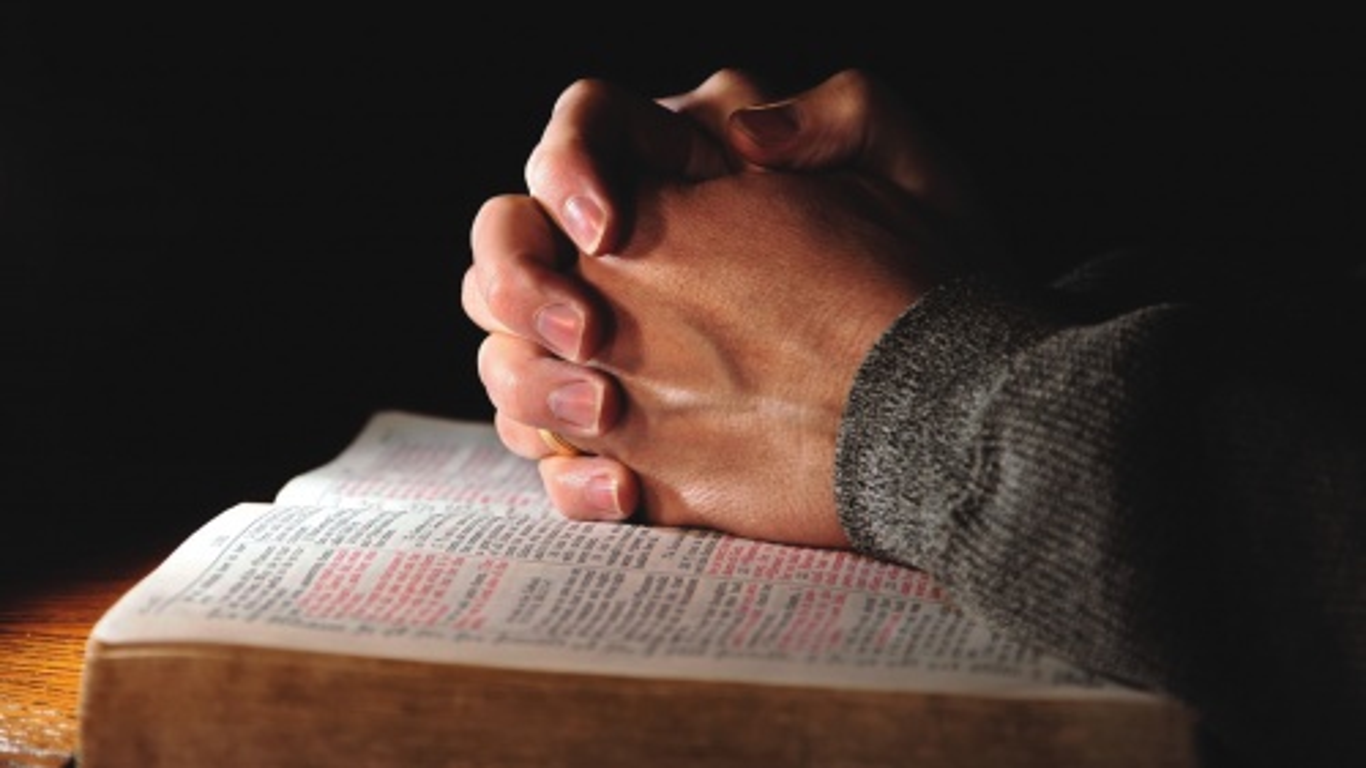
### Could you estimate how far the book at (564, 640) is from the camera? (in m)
0.481 m.

